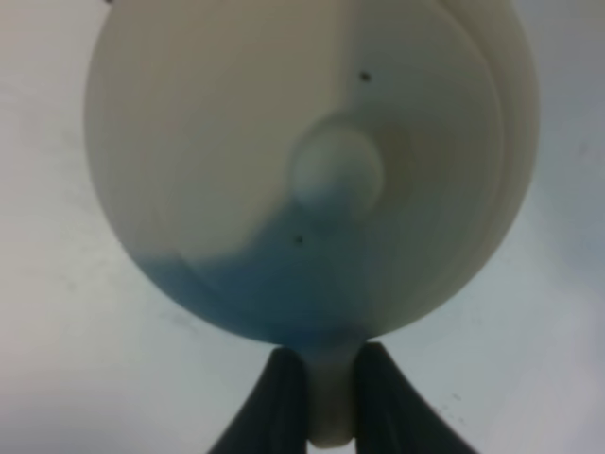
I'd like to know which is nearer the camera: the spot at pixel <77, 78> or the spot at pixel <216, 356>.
The spot at pixel <77, 78>
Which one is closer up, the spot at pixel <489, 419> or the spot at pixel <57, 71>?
The spot at pixel <57, 71>
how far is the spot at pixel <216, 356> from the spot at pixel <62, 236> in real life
3.1 inches
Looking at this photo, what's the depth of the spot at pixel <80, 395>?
9.4 inches
